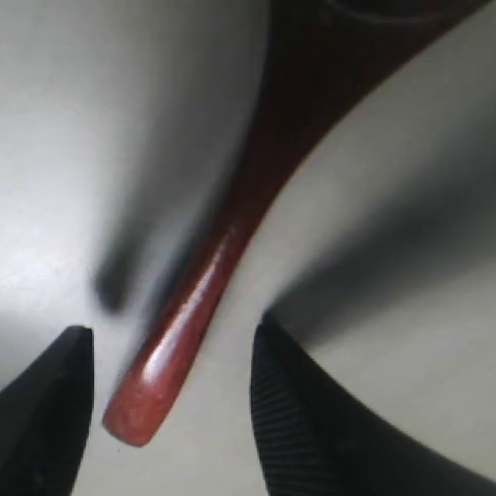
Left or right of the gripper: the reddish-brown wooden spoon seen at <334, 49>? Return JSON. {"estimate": "right"}
